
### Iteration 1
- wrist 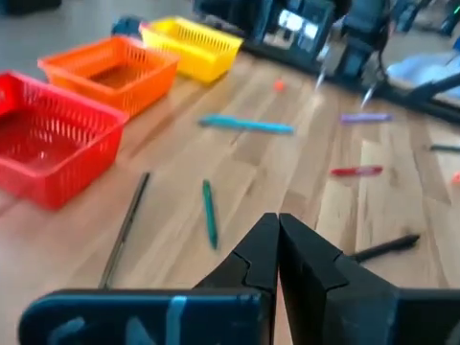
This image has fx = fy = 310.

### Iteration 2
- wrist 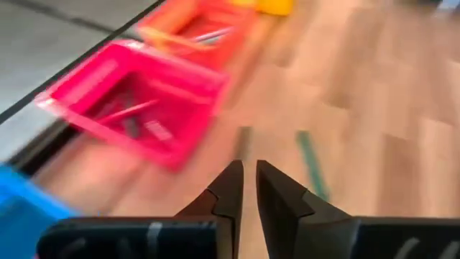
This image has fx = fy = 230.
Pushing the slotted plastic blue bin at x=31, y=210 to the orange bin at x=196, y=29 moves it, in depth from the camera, farther
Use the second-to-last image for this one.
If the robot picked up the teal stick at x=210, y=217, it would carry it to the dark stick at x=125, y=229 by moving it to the left in the frame.
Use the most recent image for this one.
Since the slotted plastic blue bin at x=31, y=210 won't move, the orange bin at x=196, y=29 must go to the left in the image to meet it.
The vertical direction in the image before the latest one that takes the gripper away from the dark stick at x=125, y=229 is up.
